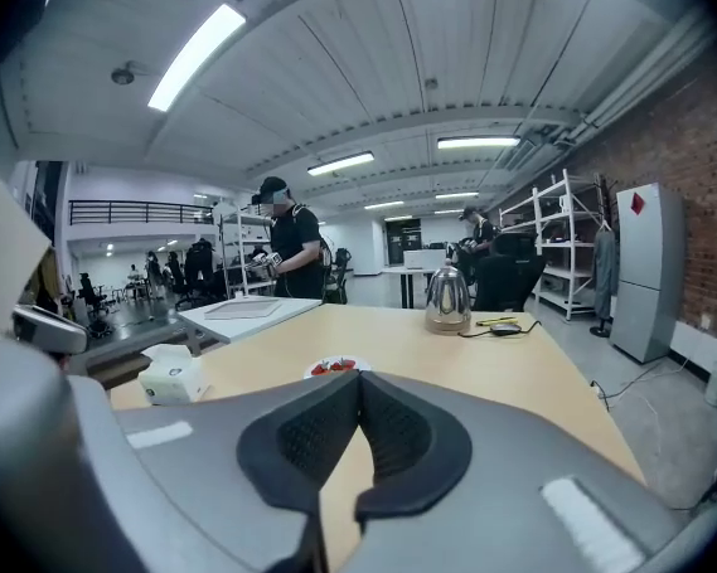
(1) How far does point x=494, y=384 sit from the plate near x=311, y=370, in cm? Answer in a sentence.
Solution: The distance separating the plate near x=311, y=370 and point x=494, y=384 is roughly 40 cm.
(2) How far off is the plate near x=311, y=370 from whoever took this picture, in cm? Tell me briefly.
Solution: The plate near x=311, y=370 sits 43 cm from the camera.
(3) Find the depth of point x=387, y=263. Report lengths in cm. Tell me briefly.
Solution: Measured from the camera, point x=387, y=263 is 536 cm away.
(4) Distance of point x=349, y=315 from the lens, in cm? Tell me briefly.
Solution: Point x=349, y=315 has a depth from the camera of 86 cm.
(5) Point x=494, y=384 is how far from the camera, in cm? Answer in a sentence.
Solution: The distance between the camera and point x=494, y=384 comes out to 31 cm.
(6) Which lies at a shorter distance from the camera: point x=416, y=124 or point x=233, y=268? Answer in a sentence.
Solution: Comparing point x=416, y=124 and point x=233, y=268, the smaller distance from the camera belongs to point x=416, y=124.
